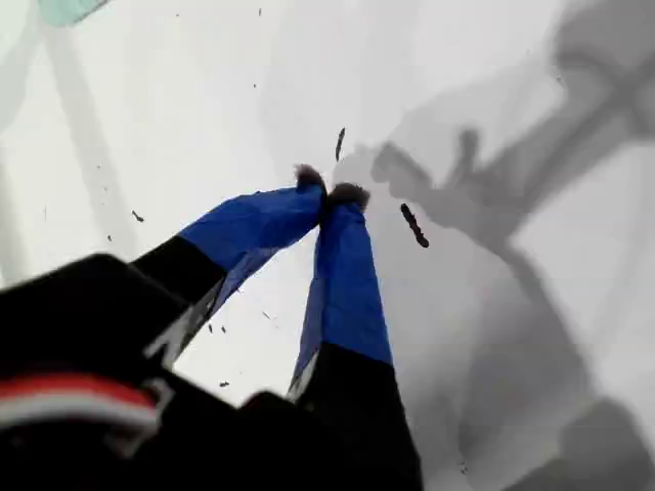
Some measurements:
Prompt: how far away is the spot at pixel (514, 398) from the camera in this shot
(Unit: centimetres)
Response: 16

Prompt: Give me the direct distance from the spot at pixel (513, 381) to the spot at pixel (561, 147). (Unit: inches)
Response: 3

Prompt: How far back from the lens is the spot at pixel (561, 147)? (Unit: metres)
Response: 0.14

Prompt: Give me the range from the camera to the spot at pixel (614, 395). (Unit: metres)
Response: 0.14

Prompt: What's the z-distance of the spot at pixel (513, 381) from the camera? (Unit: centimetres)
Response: 16

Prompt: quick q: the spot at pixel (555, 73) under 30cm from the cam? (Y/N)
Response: Y

